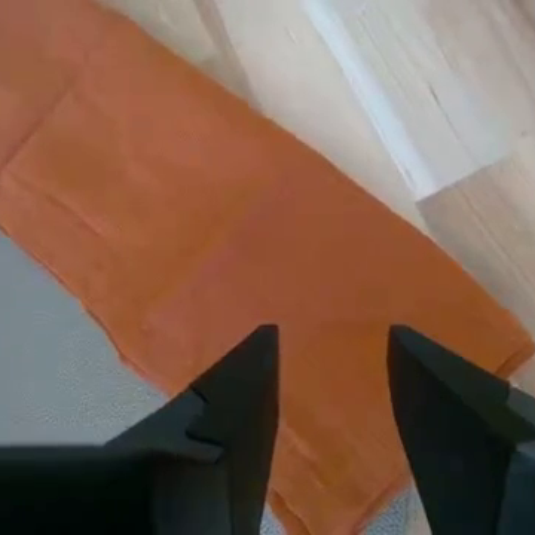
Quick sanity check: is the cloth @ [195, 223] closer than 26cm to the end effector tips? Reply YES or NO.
YES
